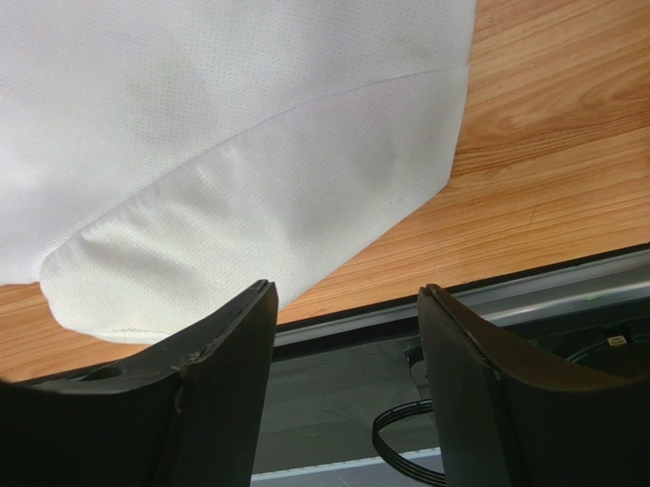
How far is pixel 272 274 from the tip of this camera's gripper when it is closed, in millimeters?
48

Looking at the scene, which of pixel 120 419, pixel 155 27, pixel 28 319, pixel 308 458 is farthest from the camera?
pixel 308 458

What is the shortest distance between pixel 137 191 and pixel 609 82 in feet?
0.582

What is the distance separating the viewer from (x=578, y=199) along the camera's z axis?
0.169 metres

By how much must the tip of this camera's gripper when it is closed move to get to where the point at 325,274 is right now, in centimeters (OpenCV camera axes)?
(-0.7, -0.3, 4.1)

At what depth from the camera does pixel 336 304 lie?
8.44 inches

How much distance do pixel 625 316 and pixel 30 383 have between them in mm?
333

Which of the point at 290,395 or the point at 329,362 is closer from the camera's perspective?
the point at 329,362

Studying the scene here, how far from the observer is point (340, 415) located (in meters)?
0.271

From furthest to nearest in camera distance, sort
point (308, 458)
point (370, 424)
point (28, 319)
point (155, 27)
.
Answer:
1. point (308, 458)
2. point (370, 424)
3. point (28, 319)
4. point (155, 27)

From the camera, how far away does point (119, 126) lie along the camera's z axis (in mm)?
162

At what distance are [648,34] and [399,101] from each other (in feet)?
0.261

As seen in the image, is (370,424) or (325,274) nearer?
(325,274)

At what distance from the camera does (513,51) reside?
5.37 inches

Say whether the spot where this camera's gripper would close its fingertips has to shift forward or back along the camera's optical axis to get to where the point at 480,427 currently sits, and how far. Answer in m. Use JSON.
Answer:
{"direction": "back", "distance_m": 0.069}

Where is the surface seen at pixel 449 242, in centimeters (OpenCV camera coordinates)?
(5.4, 0.0, 18.6)

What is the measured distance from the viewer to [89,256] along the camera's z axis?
0.182 metres

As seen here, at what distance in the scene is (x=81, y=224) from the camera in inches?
7.20

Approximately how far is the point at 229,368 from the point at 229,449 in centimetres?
1.8

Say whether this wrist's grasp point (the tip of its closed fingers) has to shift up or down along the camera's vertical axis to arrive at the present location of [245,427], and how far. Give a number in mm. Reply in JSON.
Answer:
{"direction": "down", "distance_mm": 31}

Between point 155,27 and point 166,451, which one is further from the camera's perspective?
point 155,27

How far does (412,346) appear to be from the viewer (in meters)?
0.229

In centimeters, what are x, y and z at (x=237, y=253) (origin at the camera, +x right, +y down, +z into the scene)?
(-3.6, 0.4, 18.4)

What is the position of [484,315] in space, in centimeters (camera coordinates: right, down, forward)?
(7.9, 3.6, 21.2)

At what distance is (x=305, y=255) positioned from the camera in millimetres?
184

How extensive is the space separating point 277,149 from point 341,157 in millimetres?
24

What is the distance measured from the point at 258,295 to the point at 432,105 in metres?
0.087
